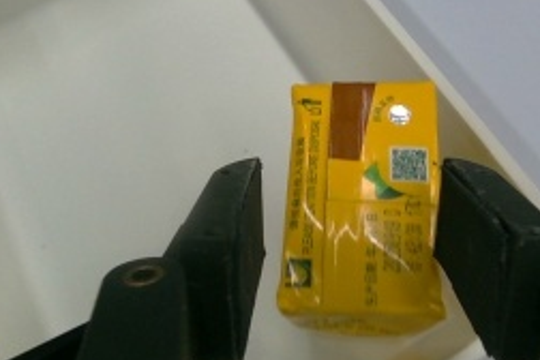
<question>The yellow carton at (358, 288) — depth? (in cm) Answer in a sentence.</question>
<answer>The distance between the lens and the yellow carton at (358, 288) is 10.8 cm.</answer>
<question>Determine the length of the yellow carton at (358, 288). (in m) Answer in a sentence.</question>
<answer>The estimated length of the yellow carton at (358, 288) is 0.064 m.</answer>
